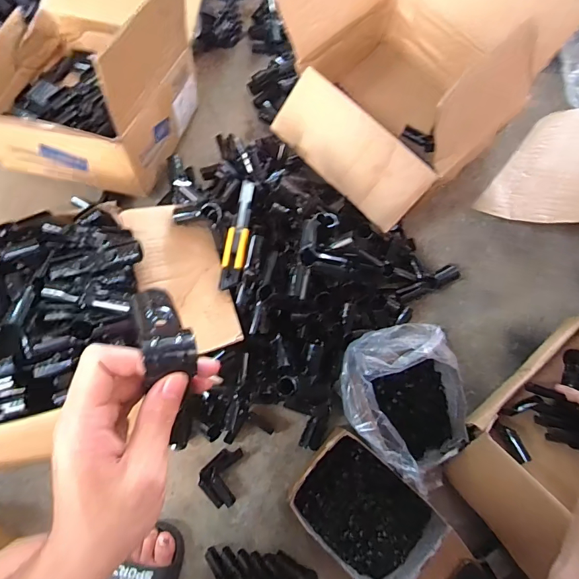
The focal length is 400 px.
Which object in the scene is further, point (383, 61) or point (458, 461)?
point (383, 61)

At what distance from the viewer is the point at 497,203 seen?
32.55 inches

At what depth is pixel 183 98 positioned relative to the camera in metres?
0.787

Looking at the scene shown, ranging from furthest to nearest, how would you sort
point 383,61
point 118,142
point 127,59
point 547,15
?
point 383,61, point 547,15, point 118,142, point 127,59

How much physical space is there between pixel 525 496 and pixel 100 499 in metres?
0.553

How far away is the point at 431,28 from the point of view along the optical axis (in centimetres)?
85.8

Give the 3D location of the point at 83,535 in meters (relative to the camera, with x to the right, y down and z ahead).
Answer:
(-0.112, 0.134, 0.218)

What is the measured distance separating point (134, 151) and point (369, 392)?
1.833ft

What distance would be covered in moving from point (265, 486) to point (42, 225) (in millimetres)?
549

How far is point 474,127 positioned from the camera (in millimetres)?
692

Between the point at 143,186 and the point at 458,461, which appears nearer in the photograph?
the point at 458,461

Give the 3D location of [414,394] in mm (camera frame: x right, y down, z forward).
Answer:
(215, 181, 686)

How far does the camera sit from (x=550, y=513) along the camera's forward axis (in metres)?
0.510

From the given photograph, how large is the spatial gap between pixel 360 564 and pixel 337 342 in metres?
0.337

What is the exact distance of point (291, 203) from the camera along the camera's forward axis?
666 mm

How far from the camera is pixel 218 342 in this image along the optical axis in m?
0.622

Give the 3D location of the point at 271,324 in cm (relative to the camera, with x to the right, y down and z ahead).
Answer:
(-2.9, 5.7, 66.1)

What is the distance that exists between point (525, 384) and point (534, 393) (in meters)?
0.019

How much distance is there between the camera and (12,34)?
0.766 metres

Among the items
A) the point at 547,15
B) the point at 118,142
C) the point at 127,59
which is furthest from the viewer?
the point at 547,15

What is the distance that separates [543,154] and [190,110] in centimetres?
72.3

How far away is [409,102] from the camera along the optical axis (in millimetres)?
917

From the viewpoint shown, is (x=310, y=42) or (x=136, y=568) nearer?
(x=136, y=568)
